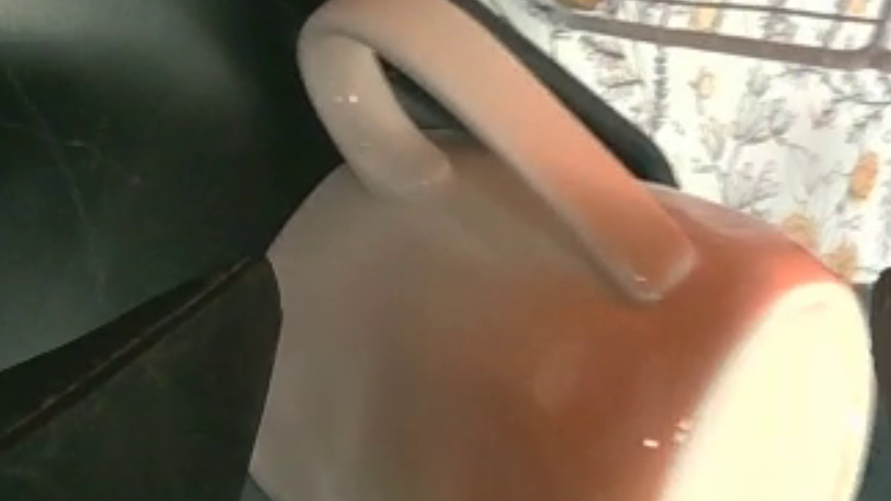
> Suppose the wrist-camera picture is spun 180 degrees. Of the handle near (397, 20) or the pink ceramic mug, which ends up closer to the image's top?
The pink ceramic mug.
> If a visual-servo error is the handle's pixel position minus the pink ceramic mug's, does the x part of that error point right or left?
Left.
